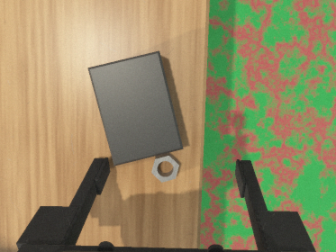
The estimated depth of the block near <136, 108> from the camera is 12.4 centimeters.
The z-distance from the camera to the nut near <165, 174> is 14.5 centimeters.
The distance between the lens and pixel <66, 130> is 14.5 centimeters.
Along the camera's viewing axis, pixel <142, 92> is 12.3 centimeters out.
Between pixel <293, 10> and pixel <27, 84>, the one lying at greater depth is pixel <293, 10>.
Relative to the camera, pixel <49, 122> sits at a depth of 14.4 centimeters.
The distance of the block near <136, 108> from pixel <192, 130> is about 3.6 centimeters.
